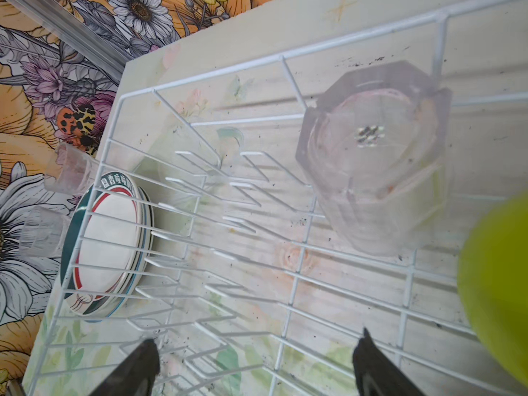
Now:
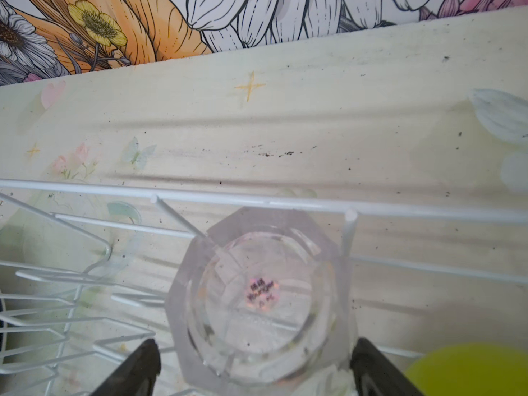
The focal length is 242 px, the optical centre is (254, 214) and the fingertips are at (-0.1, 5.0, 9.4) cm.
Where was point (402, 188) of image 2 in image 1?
[507, 67]
